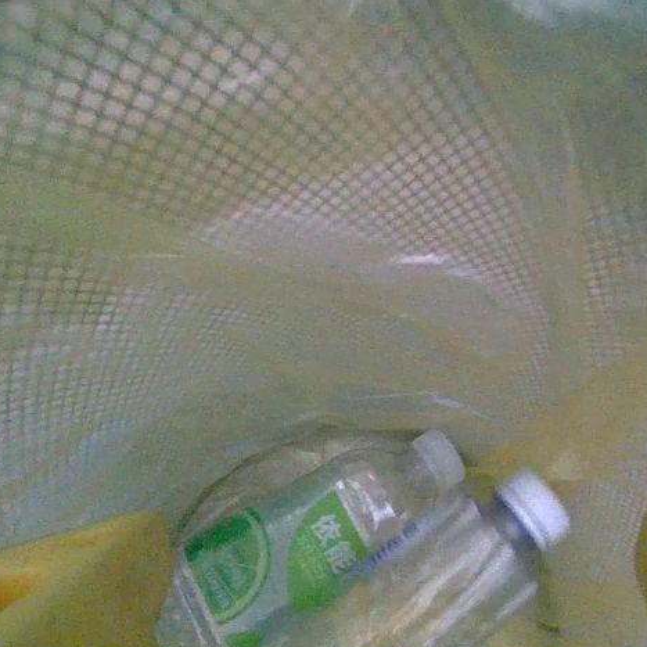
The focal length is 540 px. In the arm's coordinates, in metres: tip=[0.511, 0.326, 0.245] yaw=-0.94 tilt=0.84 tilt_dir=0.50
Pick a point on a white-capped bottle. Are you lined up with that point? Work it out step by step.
White-capped bottle: at (279, 552)
Where the gripper would land, going straight down: (348, 541)
Offset right in the image: about -0.031 m
Offset up in the image: about -0.005 m
Image right, in the arm's axes = (cos(yaw), sin(yaw)) = (cos(-0.94), sin(-0.94)) = (0.590, -0.808)
Image up, in the arm's axes = (-sin(yaw), cos(yaw)) = (0.808, 0.590)
Move = offset right * image right + offset up * image up = -0.031 * (0.590, -0.808) + (-0.005) * (0.808, 0.590) = (-0.022, 0.022) m
New position = tip + move = (0.511, 0.326) + (-0.022, 0.022) = (0.489, 0.348) m
Length of the move = sqrt((-0.022)^2 + 0.022^2) = 0.031 m
Lined up (within 0.02 m)? 0.031 >= 0.02, so no
